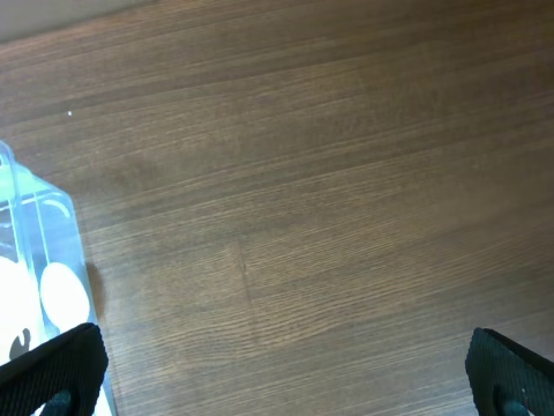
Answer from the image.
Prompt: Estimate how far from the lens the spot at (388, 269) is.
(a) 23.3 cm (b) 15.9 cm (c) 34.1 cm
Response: c

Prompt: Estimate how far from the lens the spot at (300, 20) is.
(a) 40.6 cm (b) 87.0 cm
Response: a

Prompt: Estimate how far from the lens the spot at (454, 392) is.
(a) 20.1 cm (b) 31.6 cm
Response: b

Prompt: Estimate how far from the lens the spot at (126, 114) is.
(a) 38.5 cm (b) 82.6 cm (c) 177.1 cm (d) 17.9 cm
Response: a

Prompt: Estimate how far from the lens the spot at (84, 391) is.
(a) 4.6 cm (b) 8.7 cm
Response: b

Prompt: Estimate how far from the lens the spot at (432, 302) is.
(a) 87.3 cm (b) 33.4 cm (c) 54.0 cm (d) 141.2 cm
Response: b

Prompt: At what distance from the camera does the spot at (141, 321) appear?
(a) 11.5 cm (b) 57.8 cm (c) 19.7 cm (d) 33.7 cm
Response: d

